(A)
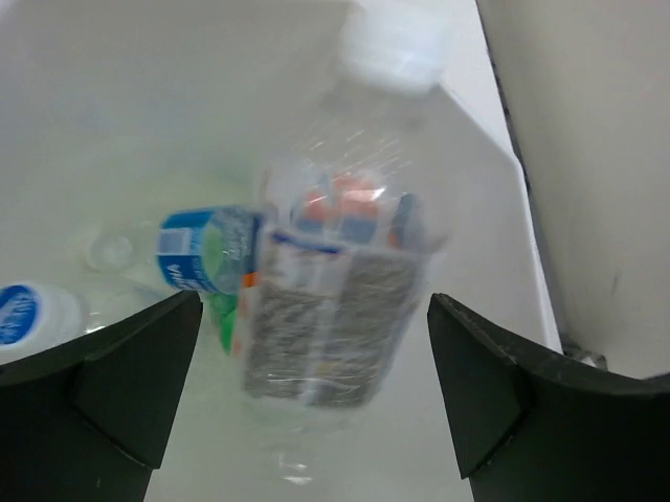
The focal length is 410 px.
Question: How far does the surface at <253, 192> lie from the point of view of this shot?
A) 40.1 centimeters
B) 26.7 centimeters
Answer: A)

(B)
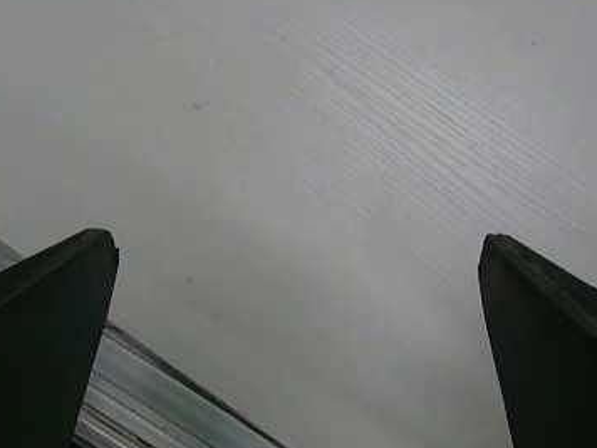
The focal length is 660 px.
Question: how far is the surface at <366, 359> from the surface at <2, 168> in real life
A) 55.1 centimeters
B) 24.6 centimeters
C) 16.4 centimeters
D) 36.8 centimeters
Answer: B)

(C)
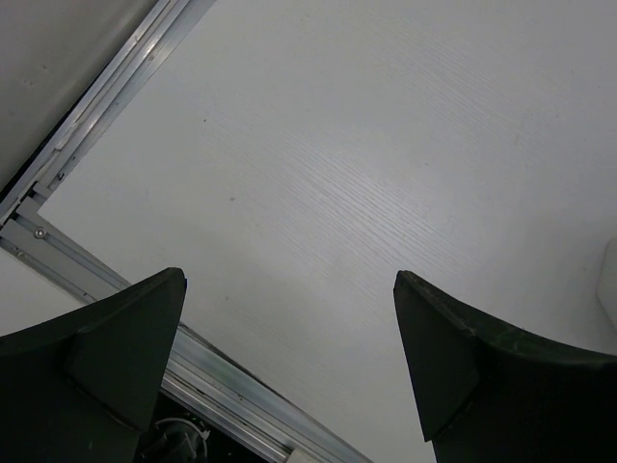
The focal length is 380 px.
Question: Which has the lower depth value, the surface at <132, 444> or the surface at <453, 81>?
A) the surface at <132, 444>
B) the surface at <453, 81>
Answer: A)

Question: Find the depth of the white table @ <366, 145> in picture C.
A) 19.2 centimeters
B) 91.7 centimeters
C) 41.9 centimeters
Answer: C)

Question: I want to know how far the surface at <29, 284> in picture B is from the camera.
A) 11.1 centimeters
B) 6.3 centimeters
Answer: A)

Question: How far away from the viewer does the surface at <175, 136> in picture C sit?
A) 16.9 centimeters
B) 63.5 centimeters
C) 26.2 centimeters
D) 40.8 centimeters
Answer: D)

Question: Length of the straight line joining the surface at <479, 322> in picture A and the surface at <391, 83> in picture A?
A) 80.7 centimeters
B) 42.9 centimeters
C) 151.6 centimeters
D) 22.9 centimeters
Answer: B)

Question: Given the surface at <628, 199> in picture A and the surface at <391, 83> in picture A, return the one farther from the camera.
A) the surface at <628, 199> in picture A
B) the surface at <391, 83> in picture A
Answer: A)

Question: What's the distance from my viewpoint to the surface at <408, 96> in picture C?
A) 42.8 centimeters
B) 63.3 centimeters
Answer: A)

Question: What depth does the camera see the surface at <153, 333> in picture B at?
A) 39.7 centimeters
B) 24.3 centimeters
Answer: A)

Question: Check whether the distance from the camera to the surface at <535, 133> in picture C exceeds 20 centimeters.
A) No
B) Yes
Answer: B)

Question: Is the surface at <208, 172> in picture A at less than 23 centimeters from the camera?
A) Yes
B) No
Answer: B)

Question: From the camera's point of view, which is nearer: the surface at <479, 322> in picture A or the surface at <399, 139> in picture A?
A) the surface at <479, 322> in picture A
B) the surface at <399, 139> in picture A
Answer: A)

